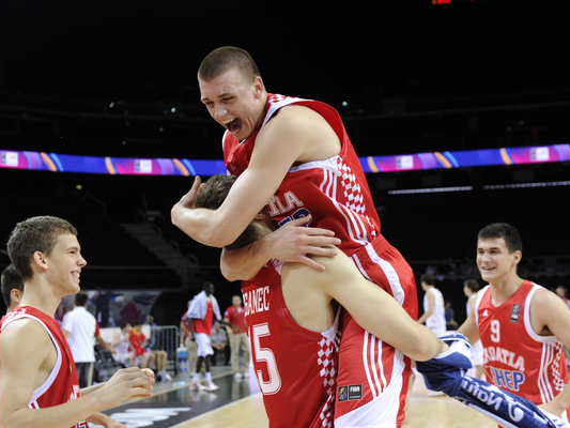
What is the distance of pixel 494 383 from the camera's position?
11.3 ft

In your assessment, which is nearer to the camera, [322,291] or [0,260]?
[322,291]

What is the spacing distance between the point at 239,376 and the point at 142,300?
3.26 metres

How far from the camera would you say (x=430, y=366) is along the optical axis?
6.83 feet

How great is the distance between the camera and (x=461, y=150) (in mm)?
19778

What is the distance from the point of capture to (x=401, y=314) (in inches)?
79.9

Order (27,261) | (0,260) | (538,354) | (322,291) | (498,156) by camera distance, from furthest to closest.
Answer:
(498,156) → (0,260) → (538,354) → (27,261) → (322,291)

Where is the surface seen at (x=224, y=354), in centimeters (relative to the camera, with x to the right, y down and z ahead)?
(-162, 373, 1522)

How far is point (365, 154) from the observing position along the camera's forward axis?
20.5 meters

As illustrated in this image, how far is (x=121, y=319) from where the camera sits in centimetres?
1275

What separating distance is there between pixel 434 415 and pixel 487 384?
5780mm

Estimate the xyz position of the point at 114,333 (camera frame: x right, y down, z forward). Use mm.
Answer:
(-3384, 2372, 11397)

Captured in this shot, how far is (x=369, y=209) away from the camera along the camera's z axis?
2364 mm

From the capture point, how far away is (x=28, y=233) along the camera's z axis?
252 cm

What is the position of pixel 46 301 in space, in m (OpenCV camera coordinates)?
(-1.03, 0.38, 2.48)

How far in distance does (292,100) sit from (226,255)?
688 millimetres

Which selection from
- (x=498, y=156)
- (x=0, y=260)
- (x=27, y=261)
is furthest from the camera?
(x=498, y=156)

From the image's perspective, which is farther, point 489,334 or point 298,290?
point 489,334

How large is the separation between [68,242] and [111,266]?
15261 millimetres

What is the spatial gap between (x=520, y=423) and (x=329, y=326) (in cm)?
79

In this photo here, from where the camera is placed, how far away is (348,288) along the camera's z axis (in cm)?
201

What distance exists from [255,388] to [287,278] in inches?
332
